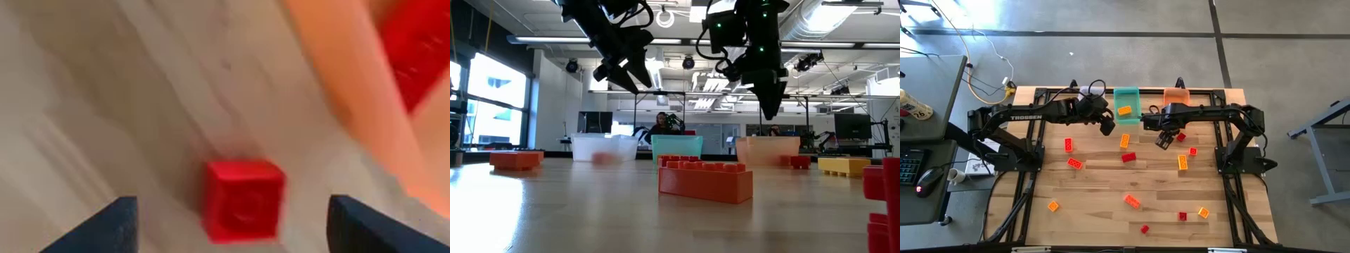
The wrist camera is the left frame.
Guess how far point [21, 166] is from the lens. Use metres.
Roughly 0.189 metres.
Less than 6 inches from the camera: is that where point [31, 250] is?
nope
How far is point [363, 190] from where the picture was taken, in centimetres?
About 26.2 centimetres.
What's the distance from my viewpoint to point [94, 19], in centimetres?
Approximately 18.4 centimetres.
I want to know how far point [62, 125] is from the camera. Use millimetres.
Looks like 191 millimetres.
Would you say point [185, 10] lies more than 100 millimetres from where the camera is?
yep
